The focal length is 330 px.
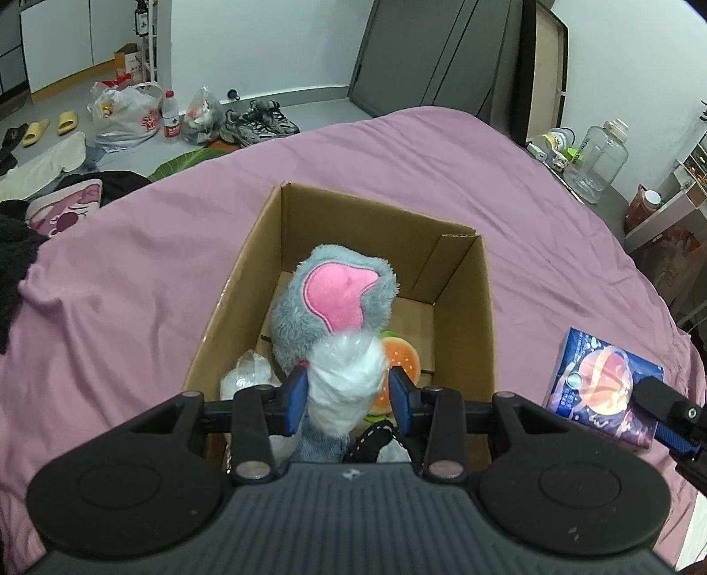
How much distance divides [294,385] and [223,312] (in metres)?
0.064

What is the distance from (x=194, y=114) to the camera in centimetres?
93.0

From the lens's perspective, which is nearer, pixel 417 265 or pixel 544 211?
pixel 417 265

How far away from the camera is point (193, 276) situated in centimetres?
25.5

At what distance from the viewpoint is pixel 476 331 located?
0.189 metres

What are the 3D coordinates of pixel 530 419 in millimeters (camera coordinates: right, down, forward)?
(54, 37, 83)

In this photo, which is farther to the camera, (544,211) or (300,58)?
(300,58)

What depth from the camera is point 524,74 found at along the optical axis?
0.553 meters

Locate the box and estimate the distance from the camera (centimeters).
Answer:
[464, 310], 21.4 centimeters

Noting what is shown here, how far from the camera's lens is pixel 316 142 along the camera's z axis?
0.393 m

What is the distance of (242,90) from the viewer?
42.37 inches

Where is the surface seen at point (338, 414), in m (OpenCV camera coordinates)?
(-0.005, 0.049, 0.132)

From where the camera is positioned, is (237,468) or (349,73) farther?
(349,73)

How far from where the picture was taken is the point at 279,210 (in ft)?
0.730

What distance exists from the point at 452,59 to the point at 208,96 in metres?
0.897

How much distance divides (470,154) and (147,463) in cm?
53.7

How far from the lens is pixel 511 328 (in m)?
0.288

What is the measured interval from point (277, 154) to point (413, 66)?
3.698ft
